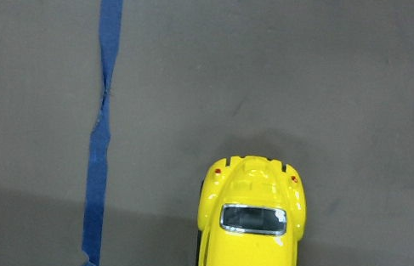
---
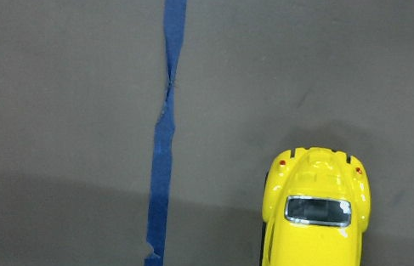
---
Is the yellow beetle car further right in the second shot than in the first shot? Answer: Yes
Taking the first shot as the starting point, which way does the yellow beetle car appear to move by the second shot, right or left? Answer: Right
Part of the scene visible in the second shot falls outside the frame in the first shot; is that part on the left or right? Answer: Left
